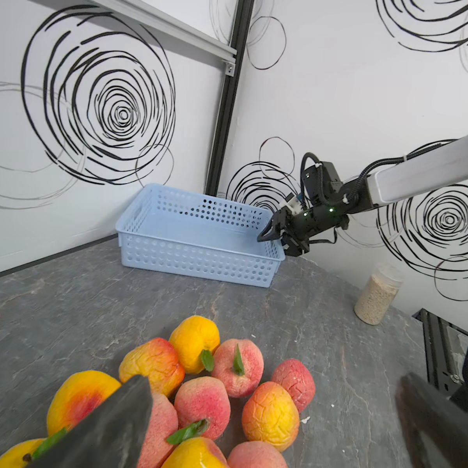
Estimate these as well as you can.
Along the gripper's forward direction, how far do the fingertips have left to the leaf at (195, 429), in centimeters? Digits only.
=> 9.2
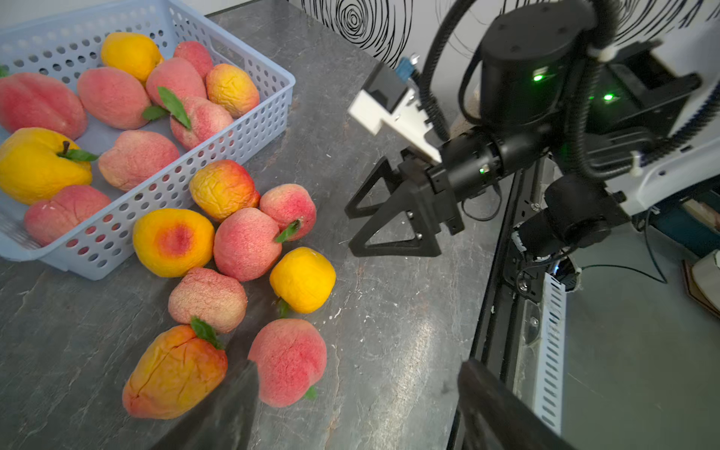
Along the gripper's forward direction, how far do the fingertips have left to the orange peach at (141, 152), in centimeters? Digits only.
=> 21.6
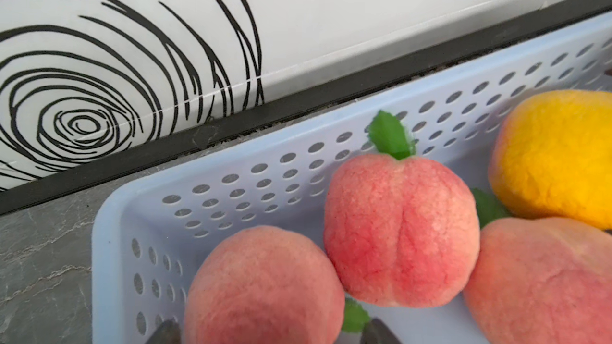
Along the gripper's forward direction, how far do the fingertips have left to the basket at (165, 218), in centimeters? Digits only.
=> 7.0
